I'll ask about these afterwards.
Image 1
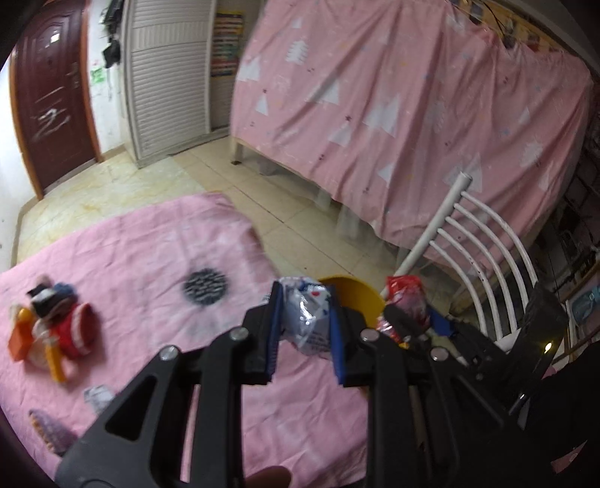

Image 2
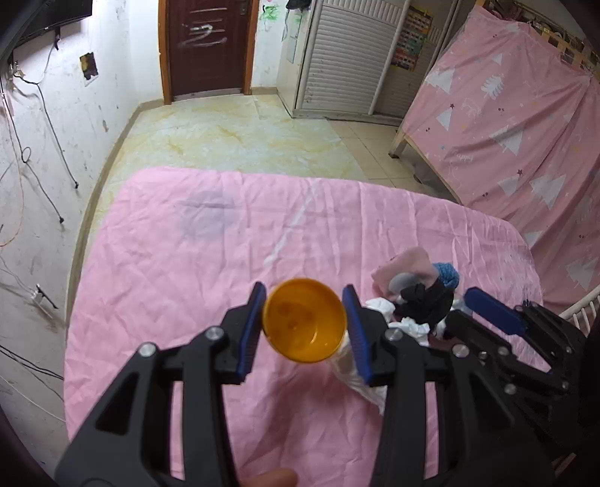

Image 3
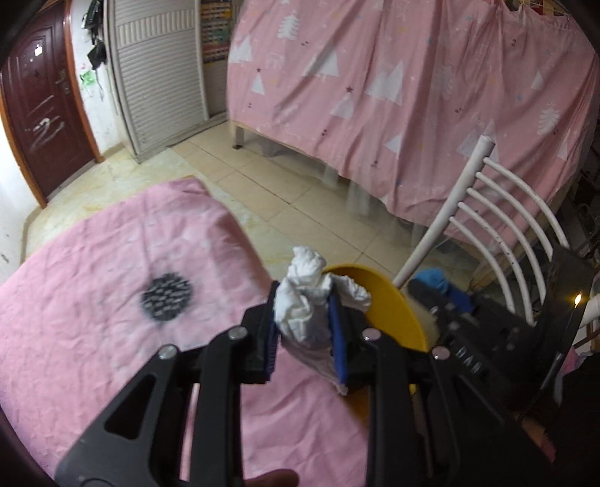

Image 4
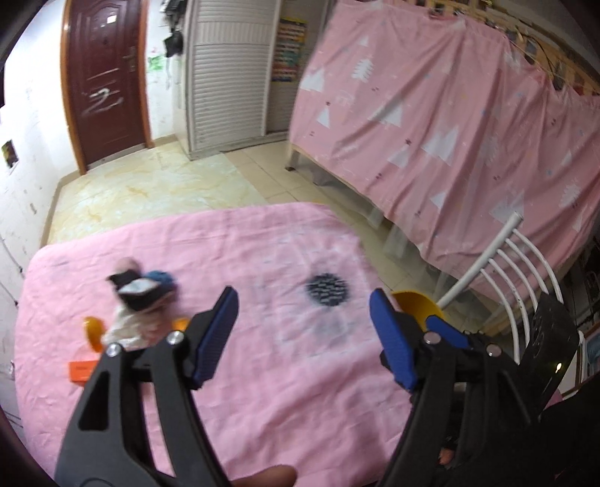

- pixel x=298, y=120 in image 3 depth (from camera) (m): 1.179
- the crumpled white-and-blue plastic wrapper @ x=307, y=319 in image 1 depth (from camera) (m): 0.096
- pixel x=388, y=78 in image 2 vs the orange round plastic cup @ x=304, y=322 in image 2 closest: orange round plastic cup @ x=304, y=322 in image 2
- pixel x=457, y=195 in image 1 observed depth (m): 0.407
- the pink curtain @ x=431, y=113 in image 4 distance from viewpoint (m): 0.948
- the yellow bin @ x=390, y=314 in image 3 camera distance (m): 0.339
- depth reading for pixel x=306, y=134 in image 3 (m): 1.191
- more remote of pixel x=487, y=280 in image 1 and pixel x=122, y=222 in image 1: pixel x=487, y=280 in image 1
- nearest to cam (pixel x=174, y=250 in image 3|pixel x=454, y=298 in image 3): pixel x=454, y=298 in image 3
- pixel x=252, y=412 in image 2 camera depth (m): 0.112
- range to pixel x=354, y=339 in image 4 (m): 0.235
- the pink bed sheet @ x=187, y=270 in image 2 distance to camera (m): 0.158
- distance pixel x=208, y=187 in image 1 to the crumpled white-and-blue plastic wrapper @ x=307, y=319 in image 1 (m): 1.639
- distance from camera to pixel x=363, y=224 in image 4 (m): 1.554
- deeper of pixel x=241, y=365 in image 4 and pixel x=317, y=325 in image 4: pixel x=317, y=325 in image 4
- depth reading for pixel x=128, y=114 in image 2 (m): 1.395
